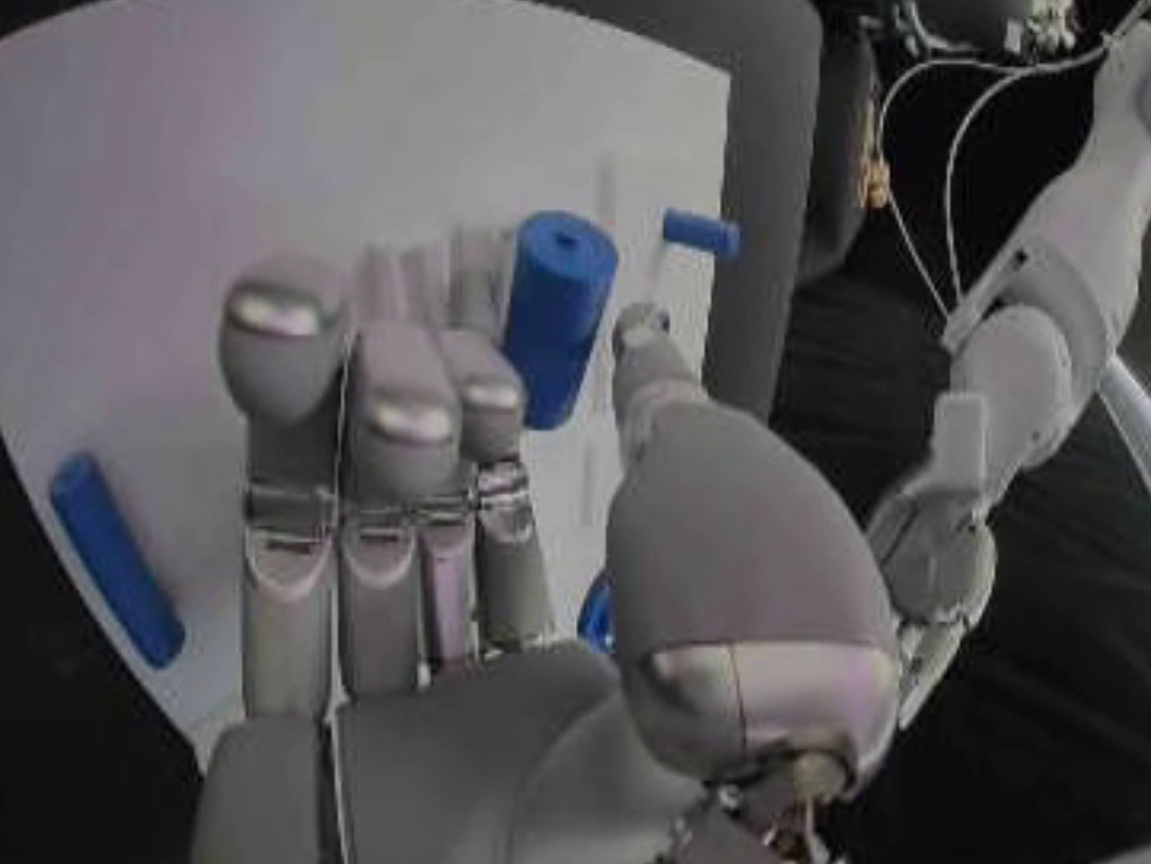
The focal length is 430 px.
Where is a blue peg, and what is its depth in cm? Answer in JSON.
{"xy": [556, 310], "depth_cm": 13.5}
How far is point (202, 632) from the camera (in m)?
0.102
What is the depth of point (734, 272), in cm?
36.8
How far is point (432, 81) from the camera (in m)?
0.113
